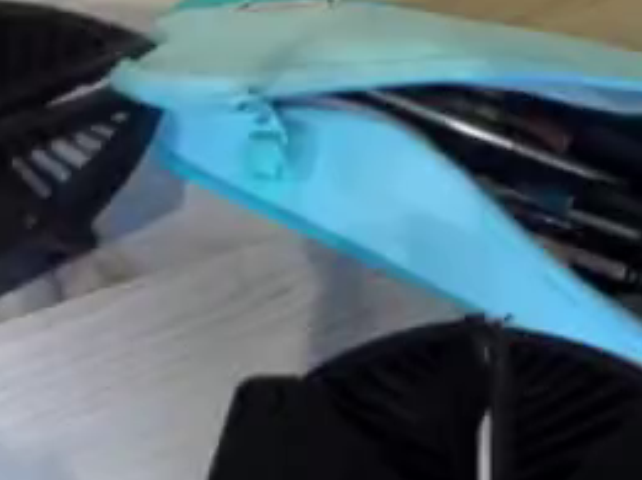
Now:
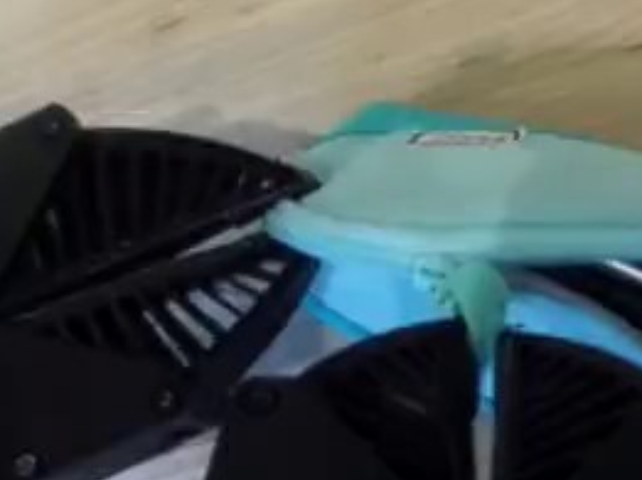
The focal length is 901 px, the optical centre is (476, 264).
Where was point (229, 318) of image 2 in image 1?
[82, 158]
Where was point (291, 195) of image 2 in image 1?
[131, 55]
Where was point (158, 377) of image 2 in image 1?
[22, 204]
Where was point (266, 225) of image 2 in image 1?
[111, 81]
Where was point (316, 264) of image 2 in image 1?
[158, 113]
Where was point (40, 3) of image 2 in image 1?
out of view
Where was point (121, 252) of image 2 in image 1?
out of view
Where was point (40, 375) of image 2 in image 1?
out of view
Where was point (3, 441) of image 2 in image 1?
out of view
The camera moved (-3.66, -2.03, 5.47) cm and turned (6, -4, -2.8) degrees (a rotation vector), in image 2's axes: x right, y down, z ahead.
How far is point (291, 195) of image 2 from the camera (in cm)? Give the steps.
In image 1: (131, 55)
Lens distortion: small
Corrected for the turn = (131, 55) rotated by (-6, 4, 2.8) degrees = (215, 142)
Disparity in x = 215 - 291 = -76 px
Pixels from centre = 215 - 476 = -261 px
Depth = (focal length * move right - pixels from centre * move ahead) / disparity = (901 * (-3.66) - (-261) * 5.47) / (-76) = (-3297.66 - (-1427.67)) / (-76) = -1869.99 / (-76) = 24.6 cm
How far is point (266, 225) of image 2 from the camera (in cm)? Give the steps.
In image 1: (111, 81)
Lens distortion: small
Corrected for the turn = (111, 81) rotated by (-6, 4, 2.8) degrees = (194, 166)
Disparity in x = 194 - 266 = -72 px
Pixels from centre = 194 - 476 = -282 px
Depth = (focal length * move right - pixels from centre * move ahead) / disparity = (901 * (-3.66) - (-282) * 5.47) / (-72) = (-3297.66 - (-1542.54)) / (-72) = -1755.12 / (-72) = 24.4 cm
